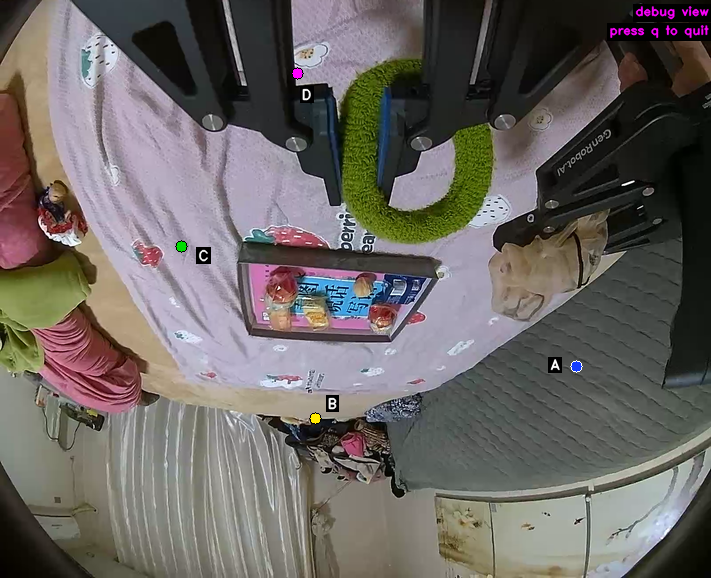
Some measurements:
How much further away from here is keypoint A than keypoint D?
roughly 35.8 centimetres
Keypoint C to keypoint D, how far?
roughly 28.7 centimetres
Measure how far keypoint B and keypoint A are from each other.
roughly 153.6 centimetres
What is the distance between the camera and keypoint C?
roughly 33.6 centimetres
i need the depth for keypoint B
roughly 157.7 centimetres
